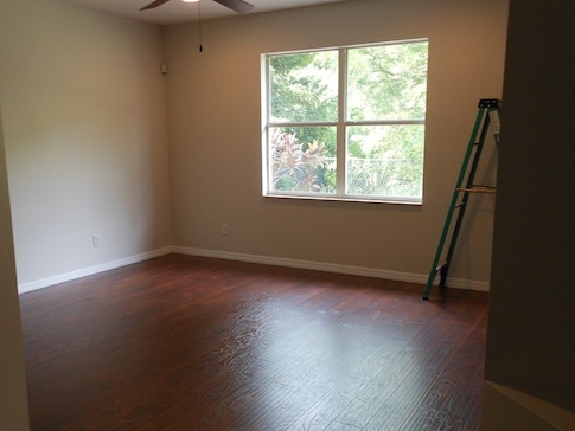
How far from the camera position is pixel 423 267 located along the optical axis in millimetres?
4682

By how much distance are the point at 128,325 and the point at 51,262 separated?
5.09 feet

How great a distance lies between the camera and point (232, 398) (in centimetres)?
255

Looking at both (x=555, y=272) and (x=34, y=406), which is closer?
(x=555, y=272)

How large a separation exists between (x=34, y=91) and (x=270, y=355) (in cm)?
330

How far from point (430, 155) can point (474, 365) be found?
7.02ft

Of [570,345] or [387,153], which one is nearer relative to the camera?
[570,345]

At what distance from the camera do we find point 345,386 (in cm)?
271

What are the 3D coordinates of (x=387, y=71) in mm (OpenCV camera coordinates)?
(962, -1401, 4682)

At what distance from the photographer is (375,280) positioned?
191 inches

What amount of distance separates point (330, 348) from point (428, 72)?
270cm

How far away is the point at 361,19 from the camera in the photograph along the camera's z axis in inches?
182

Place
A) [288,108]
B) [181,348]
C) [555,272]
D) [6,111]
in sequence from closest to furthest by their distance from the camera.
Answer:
[555,272] → [181,348] → [6,111] → [288,108]

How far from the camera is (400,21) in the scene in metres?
4.46

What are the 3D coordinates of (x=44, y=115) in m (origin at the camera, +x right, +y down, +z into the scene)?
(-2.32, -0.96, 4.43)

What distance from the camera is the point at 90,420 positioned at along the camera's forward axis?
232 centimetres

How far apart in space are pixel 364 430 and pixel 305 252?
3.04 m

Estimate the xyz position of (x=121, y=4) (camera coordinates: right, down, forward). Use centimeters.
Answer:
(-162, -206, 456)

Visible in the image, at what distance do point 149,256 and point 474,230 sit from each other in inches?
144

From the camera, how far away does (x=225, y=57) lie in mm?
5310

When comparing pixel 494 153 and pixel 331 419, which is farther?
pixel 494 153

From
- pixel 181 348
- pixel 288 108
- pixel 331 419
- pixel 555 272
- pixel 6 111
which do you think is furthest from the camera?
pixel 288 108

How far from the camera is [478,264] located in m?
4.45
